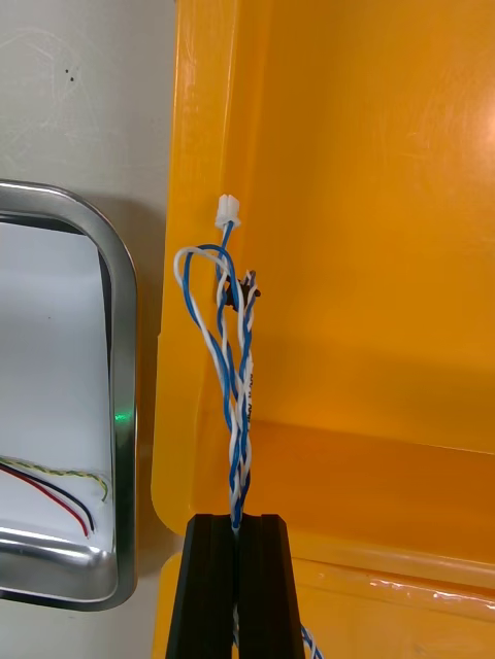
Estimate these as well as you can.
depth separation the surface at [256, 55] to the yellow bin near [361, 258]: 1.1 inches.
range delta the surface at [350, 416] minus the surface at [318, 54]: 2.3 inches.
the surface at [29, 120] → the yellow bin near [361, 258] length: 6.2 inches.
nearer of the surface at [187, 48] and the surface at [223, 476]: The surface at [187, 48].
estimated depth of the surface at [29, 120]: 6.9 inches.
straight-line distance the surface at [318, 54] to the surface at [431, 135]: 2.2 inches.
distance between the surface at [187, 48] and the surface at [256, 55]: 2.6 inches.
